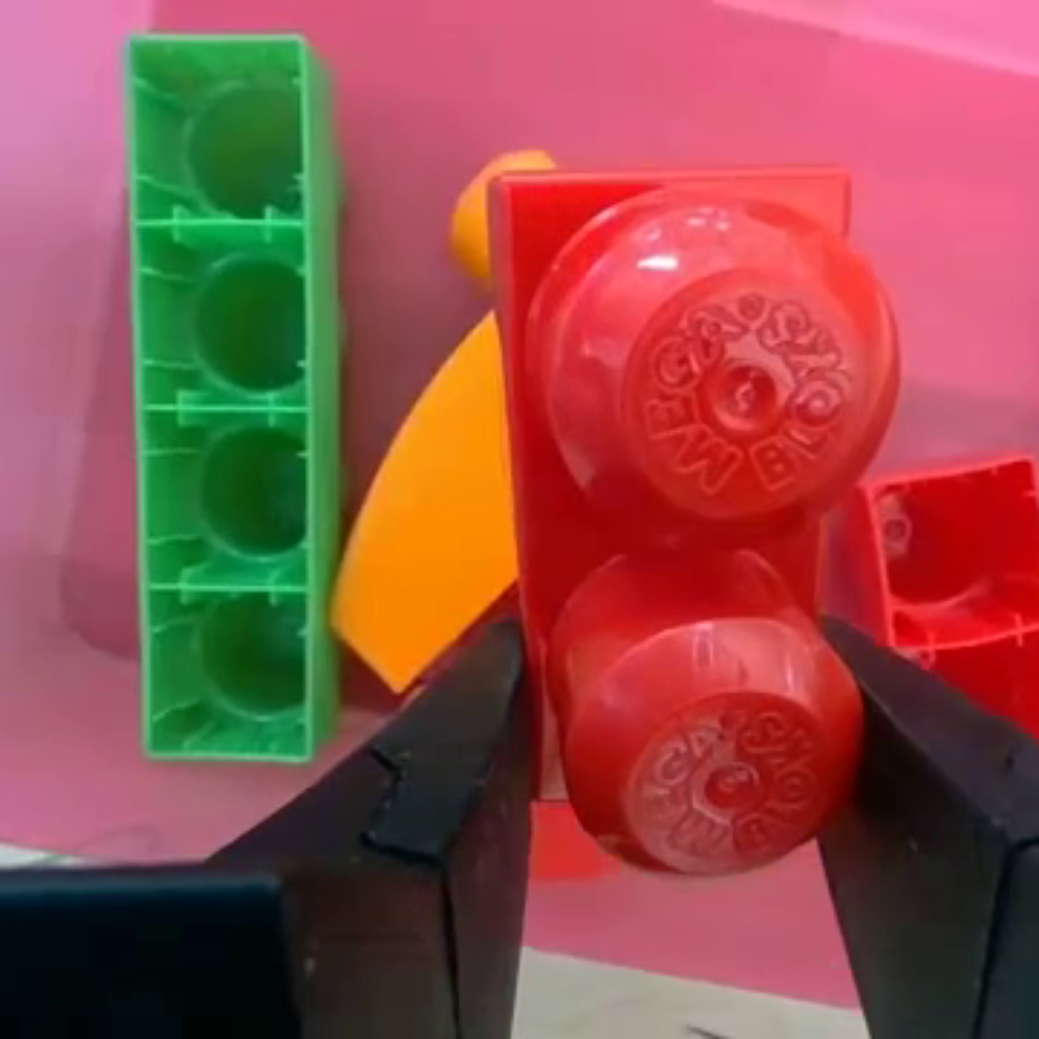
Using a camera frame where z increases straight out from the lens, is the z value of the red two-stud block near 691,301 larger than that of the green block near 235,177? No.
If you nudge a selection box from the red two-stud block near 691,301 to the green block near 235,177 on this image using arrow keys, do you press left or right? Left.
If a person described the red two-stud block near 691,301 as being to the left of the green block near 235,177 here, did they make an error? Yes.
